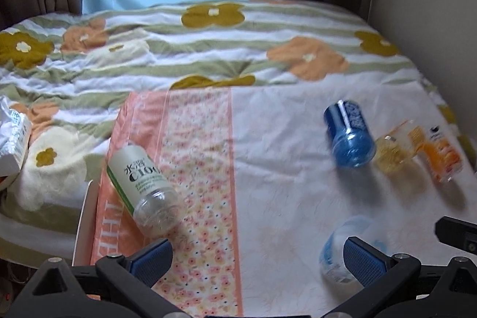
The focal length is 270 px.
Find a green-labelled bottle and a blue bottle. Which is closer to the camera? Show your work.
Green-labelled bottle: at (142, 181), depth ≈ 28.7 cm
Blue bottle: at (349, 136), depth ≈ 35.2 cm
Comparison: 28.7 < 35.2
Closer to the camera: green-labelled bottle
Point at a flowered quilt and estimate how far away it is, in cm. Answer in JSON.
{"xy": [190, 45], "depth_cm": 86.1}
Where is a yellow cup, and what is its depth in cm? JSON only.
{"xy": [395, 151], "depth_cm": 35.9}
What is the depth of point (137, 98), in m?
0.436
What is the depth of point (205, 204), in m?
0.344
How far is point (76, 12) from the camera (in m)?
1.077
